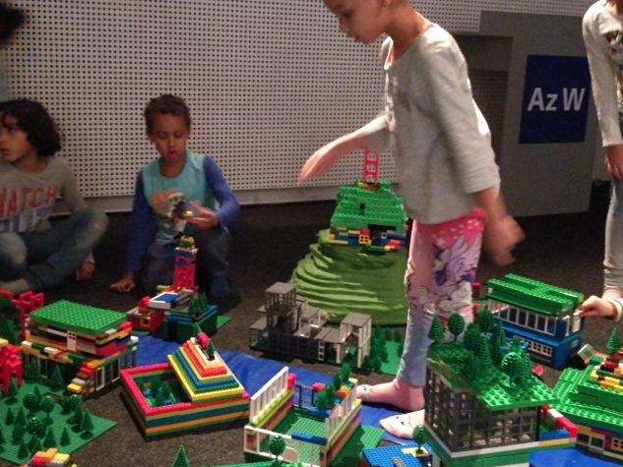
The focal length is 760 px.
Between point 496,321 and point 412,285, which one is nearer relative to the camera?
point 496,321

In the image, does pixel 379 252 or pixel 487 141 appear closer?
pixel 487 141

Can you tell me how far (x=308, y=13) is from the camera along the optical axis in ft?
16.5

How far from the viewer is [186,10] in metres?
4.67

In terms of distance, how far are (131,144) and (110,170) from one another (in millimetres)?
210

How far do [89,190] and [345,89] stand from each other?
6.20 feet

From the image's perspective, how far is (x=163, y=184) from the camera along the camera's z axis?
3442 millimetres

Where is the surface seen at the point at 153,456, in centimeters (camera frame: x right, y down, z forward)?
(-45, 63, 216)

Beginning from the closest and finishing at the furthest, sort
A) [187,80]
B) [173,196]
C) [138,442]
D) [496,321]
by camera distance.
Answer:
[496,321]
[138,442]
[173,196]
[187,80]

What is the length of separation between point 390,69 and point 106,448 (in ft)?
4.39

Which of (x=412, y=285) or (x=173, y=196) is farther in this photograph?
(x=173, y=196)

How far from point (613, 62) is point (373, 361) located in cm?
153

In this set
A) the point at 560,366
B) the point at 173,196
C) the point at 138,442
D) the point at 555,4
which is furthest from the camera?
the point at 555,4

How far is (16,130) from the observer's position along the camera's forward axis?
335 cm

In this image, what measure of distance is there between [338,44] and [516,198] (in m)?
1.60

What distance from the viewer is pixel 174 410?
2.26 meters

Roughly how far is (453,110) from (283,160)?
338 cm

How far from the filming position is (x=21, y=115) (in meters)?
3.36

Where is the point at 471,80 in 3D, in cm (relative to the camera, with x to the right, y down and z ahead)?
(116, -111, 549)

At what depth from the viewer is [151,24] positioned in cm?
461

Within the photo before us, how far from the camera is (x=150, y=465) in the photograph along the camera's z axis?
6.94 ft

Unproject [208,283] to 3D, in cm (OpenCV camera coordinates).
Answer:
(-48, 23, 353)

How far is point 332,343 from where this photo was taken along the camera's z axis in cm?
280
